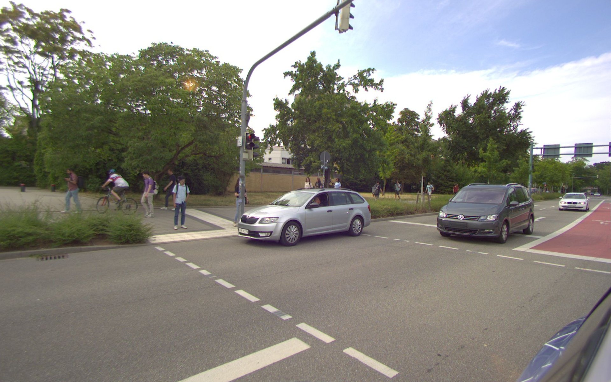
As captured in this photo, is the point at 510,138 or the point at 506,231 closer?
the point at 506,231

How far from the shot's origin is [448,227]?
946cm

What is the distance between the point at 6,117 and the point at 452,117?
64.3m

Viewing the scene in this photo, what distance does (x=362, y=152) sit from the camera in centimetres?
2411

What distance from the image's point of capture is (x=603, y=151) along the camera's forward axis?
3914cm

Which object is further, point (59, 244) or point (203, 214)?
point (203, 214)

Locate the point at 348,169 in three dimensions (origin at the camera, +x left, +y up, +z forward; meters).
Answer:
(-3.93, 1.44, 26.55)

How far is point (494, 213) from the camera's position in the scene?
28.9ft

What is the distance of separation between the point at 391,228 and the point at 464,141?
51.8 meters

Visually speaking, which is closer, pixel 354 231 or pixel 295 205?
pixel 295 205

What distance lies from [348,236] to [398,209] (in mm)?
7096

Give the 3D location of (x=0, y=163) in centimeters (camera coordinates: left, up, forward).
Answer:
(2933, 223, 3077)

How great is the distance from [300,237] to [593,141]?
161 ft

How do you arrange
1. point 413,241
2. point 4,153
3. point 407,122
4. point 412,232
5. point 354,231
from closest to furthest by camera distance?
1. point 413,241
2. point 354,231
3. point 412,232
4. point 4,153
5. point 407,122

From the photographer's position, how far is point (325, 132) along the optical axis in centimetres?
2650

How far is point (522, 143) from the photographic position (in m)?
53.2

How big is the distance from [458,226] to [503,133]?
52.5m

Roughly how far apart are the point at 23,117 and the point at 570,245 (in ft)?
137

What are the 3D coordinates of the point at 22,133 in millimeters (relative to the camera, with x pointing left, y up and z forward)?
(27484, 5091, 31141)

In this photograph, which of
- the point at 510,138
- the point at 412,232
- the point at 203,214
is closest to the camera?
the point at 412,232

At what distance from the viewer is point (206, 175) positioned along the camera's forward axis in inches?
939

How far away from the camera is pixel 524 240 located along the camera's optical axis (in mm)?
9035

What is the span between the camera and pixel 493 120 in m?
51.2
